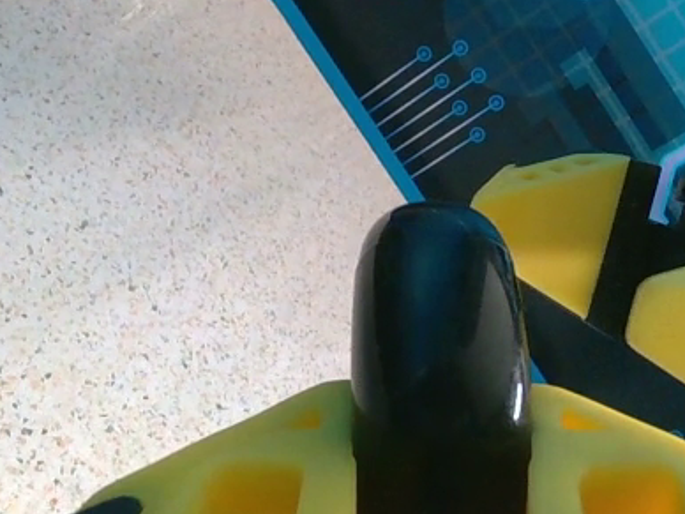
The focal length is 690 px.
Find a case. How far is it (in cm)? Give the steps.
Location: (442, 396)
Endpoints: (353, 400), (528, 400)
Span in the image = 528 - 353 = 175 px
Physical span ≈ 1.9 cm
Distance = focal length × physical span / span in the image = 690 × 1.9 / 175 = 7.5 cm
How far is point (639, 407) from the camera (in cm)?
80.6
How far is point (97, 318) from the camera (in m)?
0.359
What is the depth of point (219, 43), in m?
0.609
